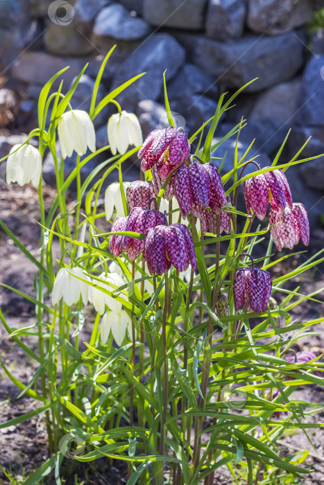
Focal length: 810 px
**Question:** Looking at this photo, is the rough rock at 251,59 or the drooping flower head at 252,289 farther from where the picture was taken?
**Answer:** The rough rock.

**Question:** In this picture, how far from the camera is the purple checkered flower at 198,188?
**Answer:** 63.5 centimetres.

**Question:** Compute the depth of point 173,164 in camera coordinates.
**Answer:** 64.9 centimetres.

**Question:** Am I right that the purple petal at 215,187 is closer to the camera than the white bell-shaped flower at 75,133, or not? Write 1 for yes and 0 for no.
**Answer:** 1

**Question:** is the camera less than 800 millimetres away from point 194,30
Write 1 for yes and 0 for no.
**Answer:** 0

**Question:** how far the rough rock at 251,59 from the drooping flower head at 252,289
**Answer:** 115.5 centimetres.

